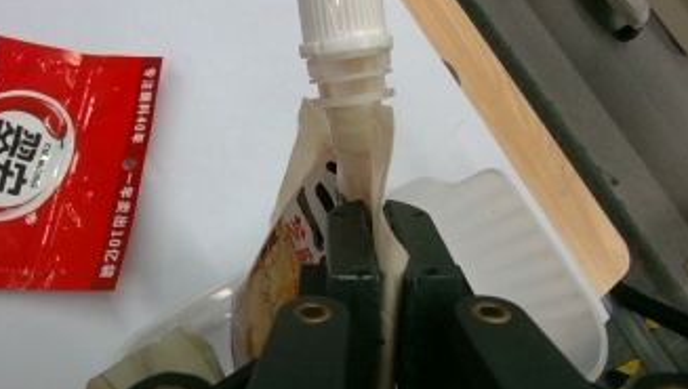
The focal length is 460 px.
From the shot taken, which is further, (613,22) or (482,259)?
(613,22)

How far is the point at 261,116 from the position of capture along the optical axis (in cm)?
32.9

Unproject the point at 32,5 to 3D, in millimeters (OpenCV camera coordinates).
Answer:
(-205, -125, 298)

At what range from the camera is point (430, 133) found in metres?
0.378

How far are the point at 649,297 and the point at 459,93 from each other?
1.077 metres

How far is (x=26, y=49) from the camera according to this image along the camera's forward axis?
0.934 feet

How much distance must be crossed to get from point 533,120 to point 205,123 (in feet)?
1.045

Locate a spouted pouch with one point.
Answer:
(331, 183)

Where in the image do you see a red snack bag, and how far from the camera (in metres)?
[5,156], 0.256 metres

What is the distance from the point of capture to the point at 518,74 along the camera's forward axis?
1.388 meters

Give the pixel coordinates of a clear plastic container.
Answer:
[508, 251]

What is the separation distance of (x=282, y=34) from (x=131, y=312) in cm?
23.2

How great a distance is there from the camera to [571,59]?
59.00 inches

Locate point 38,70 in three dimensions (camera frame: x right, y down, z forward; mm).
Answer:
(-191, -78, 282)

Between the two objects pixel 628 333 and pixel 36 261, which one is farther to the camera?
pixel 628 333

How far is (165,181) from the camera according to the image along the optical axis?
0.287 metres

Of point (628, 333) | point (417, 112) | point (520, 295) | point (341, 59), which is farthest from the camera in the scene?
point (628, 333)

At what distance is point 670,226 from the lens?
1.386 meters

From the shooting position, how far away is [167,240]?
0.900ft

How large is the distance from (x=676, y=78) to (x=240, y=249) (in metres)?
1.922
